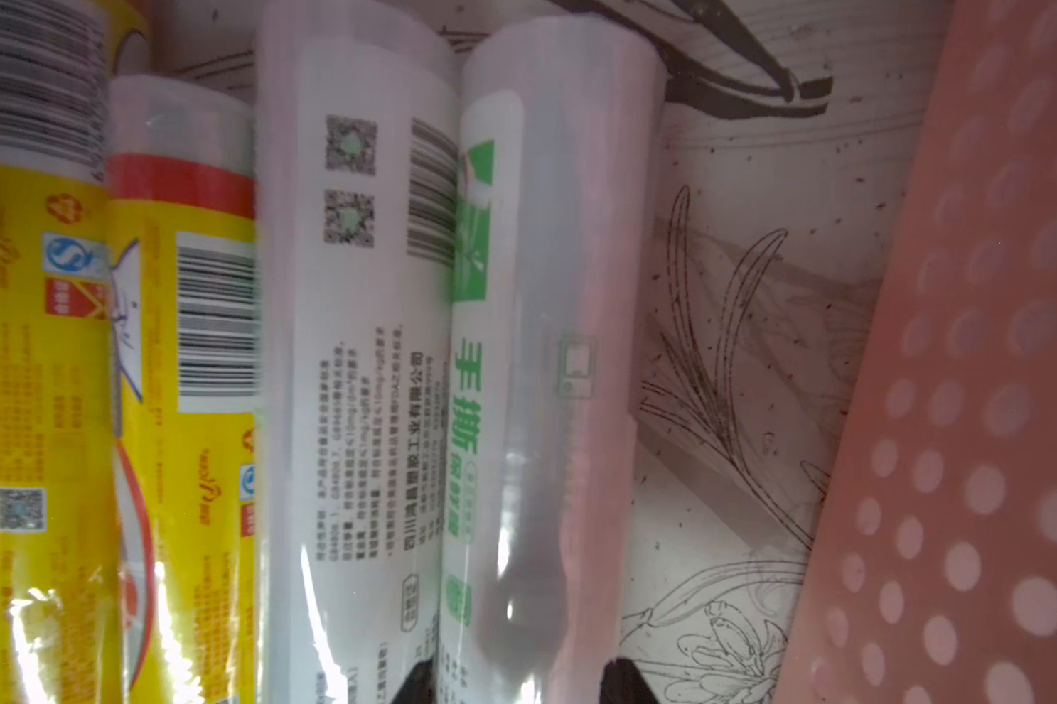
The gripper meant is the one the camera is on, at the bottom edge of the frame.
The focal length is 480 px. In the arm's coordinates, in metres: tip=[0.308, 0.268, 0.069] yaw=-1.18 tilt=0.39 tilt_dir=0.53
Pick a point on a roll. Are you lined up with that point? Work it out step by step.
Roll: pixel (357, 118)
Going straight down, the gripper lands at: (528, 656)
Offset right in the picture: about -0.036 m
Offset up in the picture: about 0.107 m
Picture right, in the arm's axes = (cos(yaw), sin(yaw)) = (cos(-1.18), sin(-1.18)) = (0.381, -0.925)
Picture up, in the arm's axes = (-sin(yaw), cos(yaw)) = (0.925, 0.381)
Move = offset right * picture right + offset up * picture up = -0.036 * (0.381, -0.925) + 0.107 * (0.925, 0.381) = (0.085, 0.074) m
Target = tip + move = (0.308, 0.268) + (0.085, 0.074) = (0.393, 0.342) m
Distance to move = sqrt(0.085^2 + 0.074^2) = 0.113 m
Lined up (within 0.02 m)? 0.113 >= 0.02, so no
